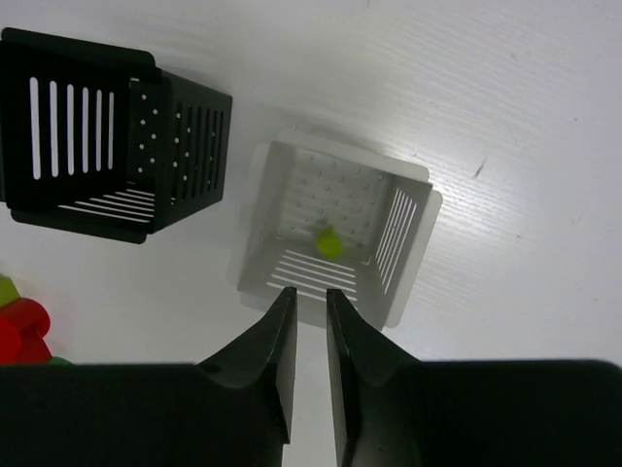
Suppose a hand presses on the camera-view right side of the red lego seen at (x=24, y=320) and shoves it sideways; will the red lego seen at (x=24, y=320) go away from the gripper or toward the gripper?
away from the gripper
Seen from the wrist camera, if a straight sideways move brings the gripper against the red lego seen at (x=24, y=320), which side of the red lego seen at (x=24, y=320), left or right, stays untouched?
left
